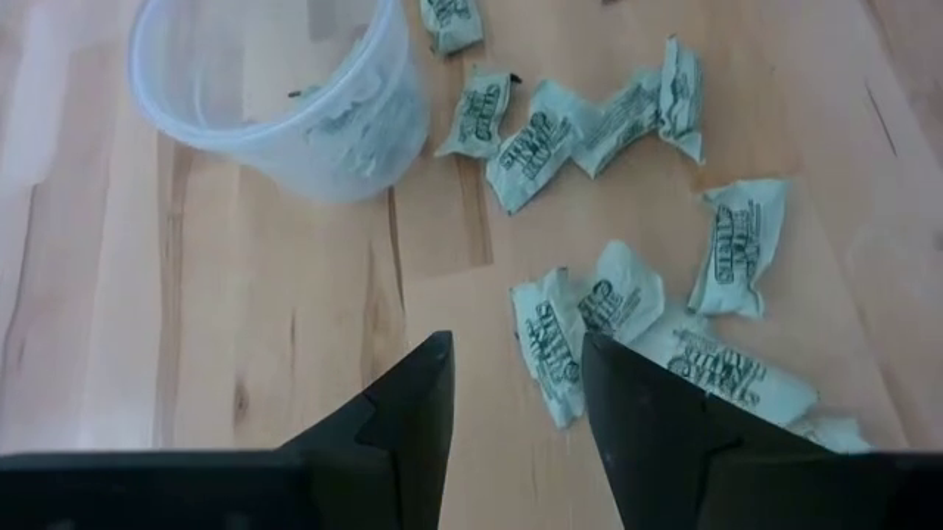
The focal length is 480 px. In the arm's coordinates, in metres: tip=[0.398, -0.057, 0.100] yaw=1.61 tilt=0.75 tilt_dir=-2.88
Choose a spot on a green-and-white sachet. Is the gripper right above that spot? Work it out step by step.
Green-and-white sachet: pixel (551, 330)
Where the gripper would land: (546, 399)
Error right in the image ≈ 0.004 m
Error up in the image ≈ 0.025 m
Image right, in the arm's axes = (cos(yaw), sin(yaw)) = (cos(1.61), sin(1.61)) = (-0.039, 0.999)
Image up, in the arm's axes = (-sin(yaw), cos(yaw)) = (-0.999, -0.039)
Move = error right × image right + error up × image up = 0.004 × (-0.039, 0.999) + 0.025 × (-0.999, -0.039) = (-0.025, 0.003) m
Goal = tip + move = (0.398, -0.057) + (-0.025, 0.003) = (0.373, -0.054) m
Distance to move = √((-0.025)² + 0.003²) = 0.025 m
Lined up (within 0.02 m)? 0.025 ≥ 0.02, so no
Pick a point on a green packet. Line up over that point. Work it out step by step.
Green packet: pixel (747, 203)
Where the gripper would land: (546, 399)
Error right in the image ≈ 0.085 m
Error up in the image ≈ 0.073 m
Image right, in the arm's axes = (cos(yaw), sin(yaw)) = (cos(1.61), sin(1.61)) = (-0.039, 0.999)
Image up, in the arm's axes = (-sin(yaw), cos(yaw)) = (-0.999, -0.039)
Move = error right × image right + error up × image up = 0.085 × (-0.039, 0.999) + 0.073 × (-0.999, -0.039) = (-0.076, 0.082) m
Goal = tip + move = (0.398, -0.057) + (-0.076, 0.082) = (0.322, 0.025) m
Distance to move = √((-0.076)² + 0.082²) = 0.112 m
Lined up to begin with (within 0.02 m)? 0.112 ≥ 0.02, so no
